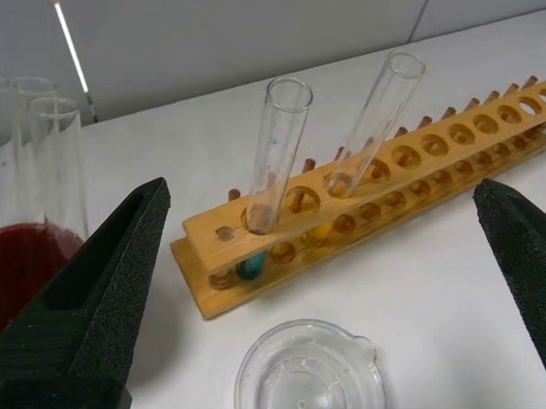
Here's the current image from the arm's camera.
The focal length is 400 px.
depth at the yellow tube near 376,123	7.7 in
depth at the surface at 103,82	14.3 in
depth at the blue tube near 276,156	6.9 in
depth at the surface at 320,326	11.3 in
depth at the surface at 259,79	17.9 in
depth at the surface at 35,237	8.5 in
